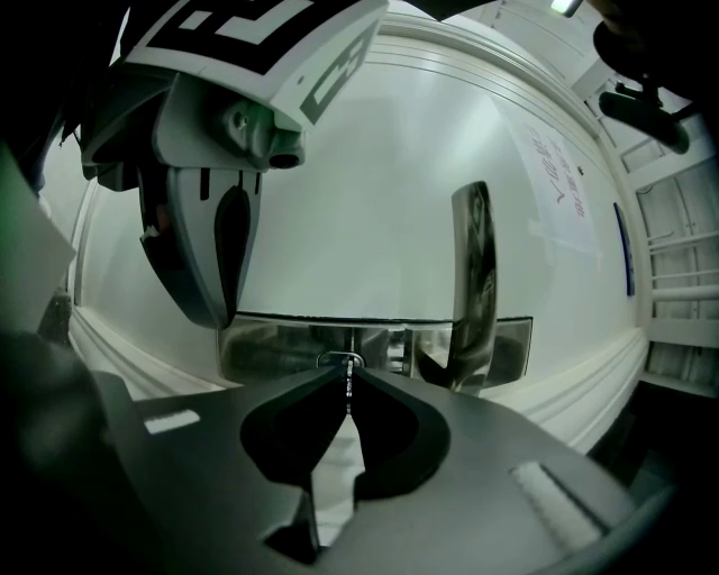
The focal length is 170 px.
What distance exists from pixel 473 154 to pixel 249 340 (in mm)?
319

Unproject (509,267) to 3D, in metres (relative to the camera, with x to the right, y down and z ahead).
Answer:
(0.160, -0.016, 0.144)

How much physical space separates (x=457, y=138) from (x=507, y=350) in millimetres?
252

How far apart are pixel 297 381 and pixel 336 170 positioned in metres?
0.184

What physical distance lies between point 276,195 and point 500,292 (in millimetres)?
249

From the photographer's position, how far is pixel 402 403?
65mm

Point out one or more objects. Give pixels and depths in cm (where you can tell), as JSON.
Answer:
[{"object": "steel lock plate", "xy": [281, 344], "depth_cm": 13.2}, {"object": "round lock cylinder", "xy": [338, 361]}, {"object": "small key", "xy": [348, 384]}]

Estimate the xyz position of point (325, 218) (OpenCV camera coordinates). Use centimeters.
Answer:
(-3.1, -6.1, 15.1)

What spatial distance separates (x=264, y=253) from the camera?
0.491ft

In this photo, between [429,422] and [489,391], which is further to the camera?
[489,391]

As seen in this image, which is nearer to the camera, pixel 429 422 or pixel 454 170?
pixel 429 422

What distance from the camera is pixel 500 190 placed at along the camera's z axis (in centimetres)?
15.0

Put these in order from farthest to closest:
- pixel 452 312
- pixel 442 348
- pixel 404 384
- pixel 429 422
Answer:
pixel 452 312 > pixel 442 348 > pixel 404 384 > pixel 429 422

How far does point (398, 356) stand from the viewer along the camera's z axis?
0.416 feet

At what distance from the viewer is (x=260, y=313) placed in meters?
0.145

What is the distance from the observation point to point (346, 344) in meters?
0.130

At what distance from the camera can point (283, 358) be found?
130 millimetres

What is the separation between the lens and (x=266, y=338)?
0.133 meters
